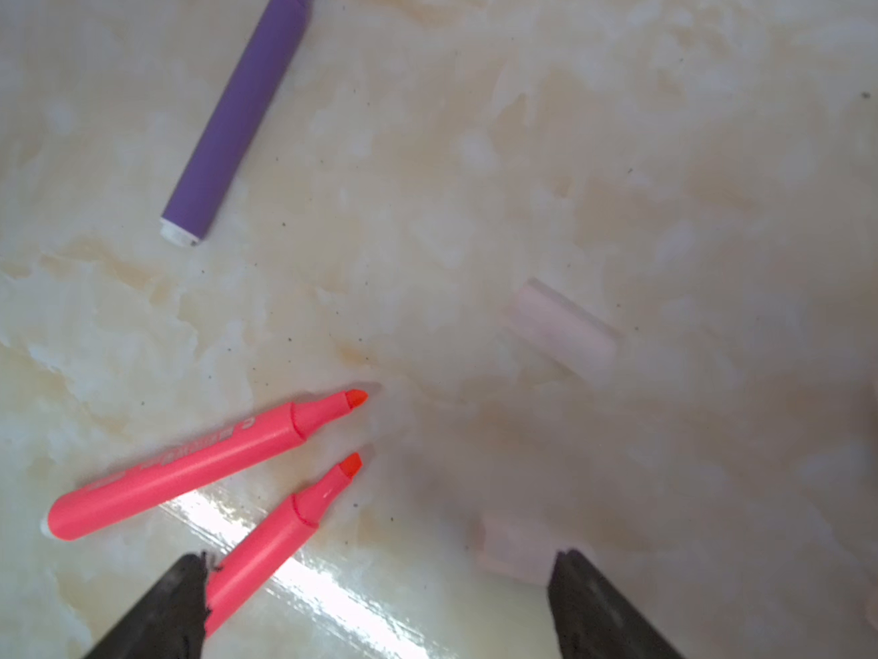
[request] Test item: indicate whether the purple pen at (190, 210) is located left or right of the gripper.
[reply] Left, as far as I can tell.
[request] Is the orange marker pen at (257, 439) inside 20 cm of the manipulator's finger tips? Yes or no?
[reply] yes
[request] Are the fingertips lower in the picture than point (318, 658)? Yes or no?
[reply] No.
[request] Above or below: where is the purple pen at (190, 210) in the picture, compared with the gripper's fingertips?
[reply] In the picture, the purple pen at (190, 210) is above the gripper's fingertips.
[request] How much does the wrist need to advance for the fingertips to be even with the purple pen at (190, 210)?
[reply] Around 106 mm to go.
